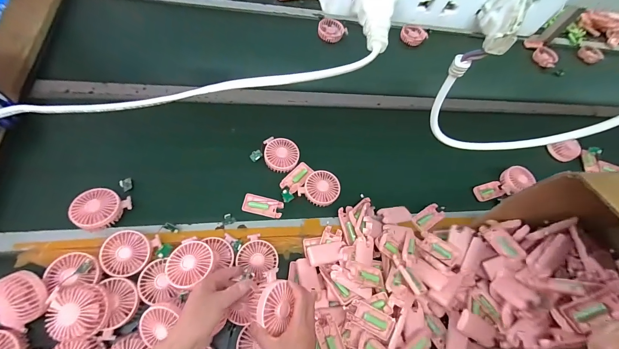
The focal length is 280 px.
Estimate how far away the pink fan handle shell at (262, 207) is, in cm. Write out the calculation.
Edge pixels: (242, 204), (281, 213)
Physical size ≈ 9.8 cm
Size in pixels = sqrt((281 - 242)^2 + (213 - 204)^2) = 40 px
Depth = focal length * physical size / size in pixels = 280 * 9.8 / 40 = 68.6 cm
